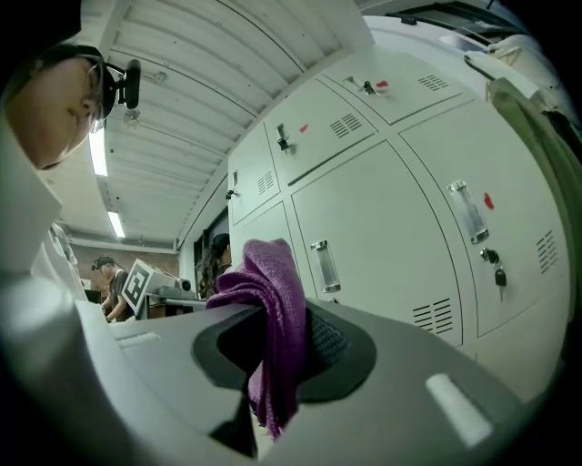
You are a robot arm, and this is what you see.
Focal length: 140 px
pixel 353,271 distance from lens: 0.25 metres
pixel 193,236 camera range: 3.19 metres
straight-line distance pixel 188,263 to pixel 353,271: 4.04 metres
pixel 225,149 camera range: 1.68 metres
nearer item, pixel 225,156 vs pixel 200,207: pixel 225,156
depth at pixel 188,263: 3.10 metres
